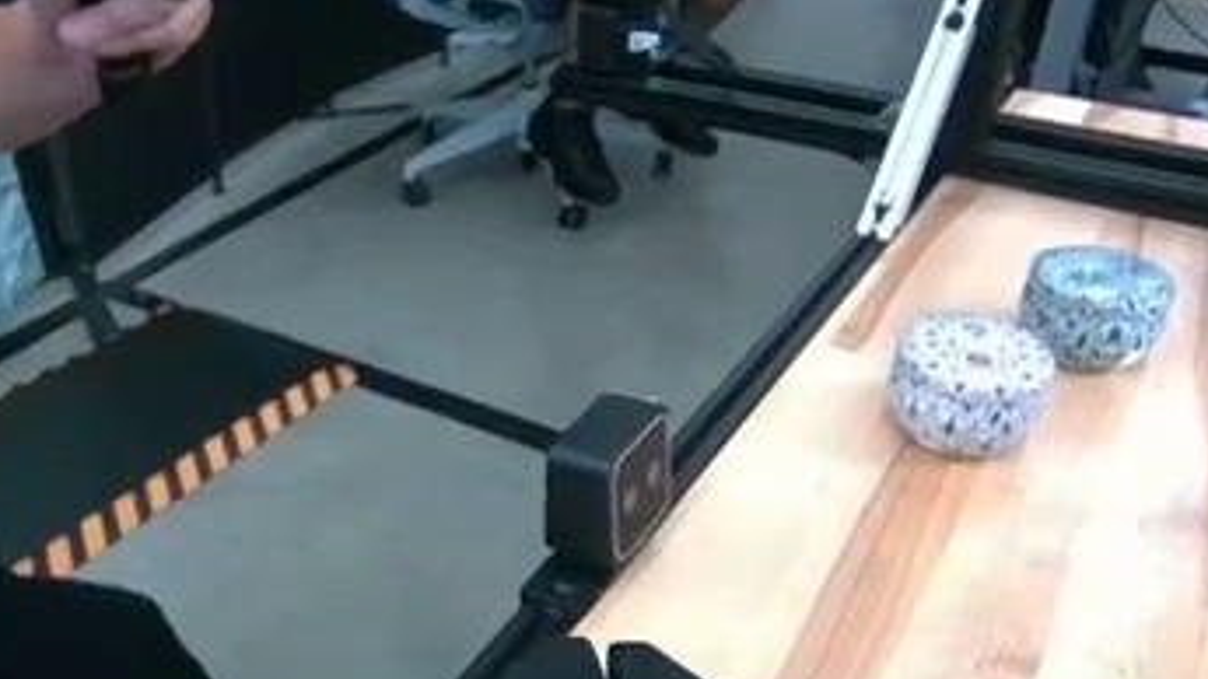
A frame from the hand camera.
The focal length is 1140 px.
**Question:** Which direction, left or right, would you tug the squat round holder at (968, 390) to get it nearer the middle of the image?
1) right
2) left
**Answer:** 2) left

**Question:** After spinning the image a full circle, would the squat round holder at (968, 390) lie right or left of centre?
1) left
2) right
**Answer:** 2) right

